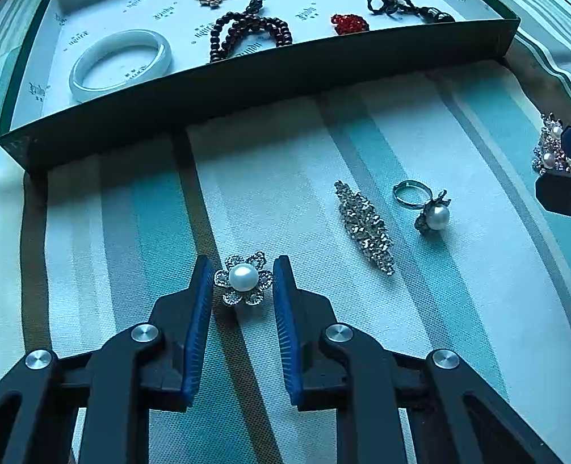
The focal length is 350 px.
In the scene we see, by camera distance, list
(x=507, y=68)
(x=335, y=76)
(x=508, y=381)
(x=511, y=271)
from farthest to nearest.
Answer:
(x=507, y=68), (x=335, y=76), (x=511, y=271), (x=508, y=381)

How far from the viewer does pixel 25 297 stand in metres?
0.129

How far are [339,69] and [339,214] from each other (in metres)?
0.078

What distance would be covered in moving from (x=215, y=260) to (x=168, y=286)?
2.2 cm

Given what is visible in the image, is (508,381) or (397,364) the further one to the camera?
(508,381)

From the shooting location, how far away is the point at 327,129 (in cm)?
16.8

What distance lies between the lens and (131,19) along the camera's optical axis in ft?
0.704

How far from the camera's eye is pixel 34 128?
0.419 feet

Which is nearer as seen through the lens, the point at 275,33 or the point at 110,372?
the point at 110,372

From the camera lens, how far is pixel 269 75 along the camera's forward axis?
0.507 feet

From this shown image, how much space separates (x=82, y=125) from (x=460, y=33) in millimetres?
216

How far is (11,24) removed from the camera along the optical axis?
263mm

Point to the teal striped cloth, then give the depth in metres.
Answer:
(108, 246), 0.142 metres

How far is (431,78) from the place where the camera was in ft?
0.609

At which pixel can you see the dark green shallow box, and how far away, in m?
(244,82), 0.154 m

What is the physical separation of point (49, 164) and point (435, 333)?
0.202m

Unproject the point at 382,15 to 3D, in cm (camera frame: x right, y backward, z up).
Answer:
(7.6, -21.2, 15.3)

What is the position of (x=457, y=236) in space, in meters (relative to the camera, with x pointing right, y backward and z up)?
(0.078, -0.145, -0.004)

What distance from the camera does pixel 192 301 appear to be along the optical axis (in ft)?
0.311
